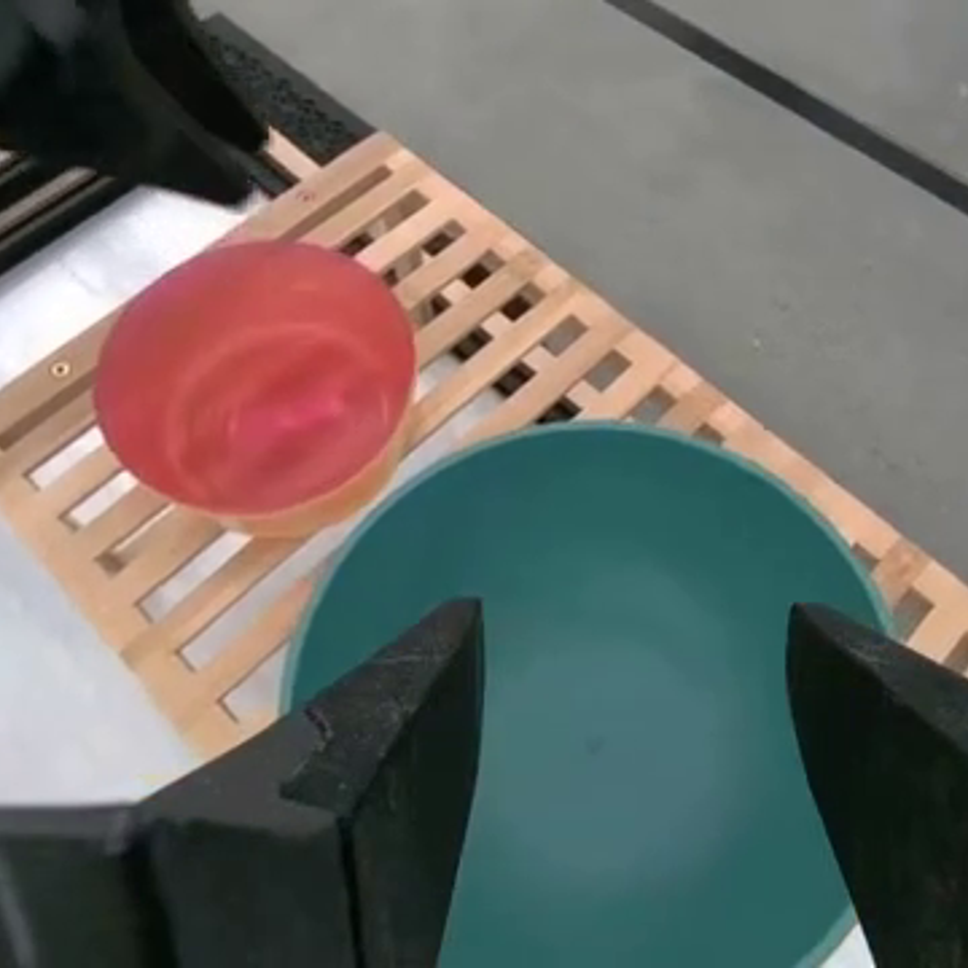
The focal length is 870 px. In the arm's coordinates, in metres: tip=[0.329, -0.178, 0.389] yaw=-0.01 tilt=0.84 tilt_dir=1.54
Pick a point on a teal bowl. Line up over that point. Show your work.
Teal bowl: pixel (590, 633)
Going straight down, the gripper lands at: (583, 804)
Gap right in the image ≈ 0.002 m
Gap up in the image ≈ 0.050 m
Image right, in the arm's axes = (cos(yaw), sin(yaw)) = (cos(-0.01), sin(-0.01)) = (1.000, -0.010)
Image up, in the arm's axes = (-sin(yaw), cos(yaw)) = (0.010, 1.000)
Move = gap right × image right + gap up × image up = 0.002 × (1.000, -0.010) + 0.050 × (0.010, 1.000) = (0.003, 0.050) m
New position = tip + move = (0.329, -0.178) + (0.003, 0.050) = (0.332, -0.128) m
Distance to move = √(0.003² + 0.050²) = 0.050 m
Already lined up (within 0.02 m)? 0.050 ≥ 0.02, so no
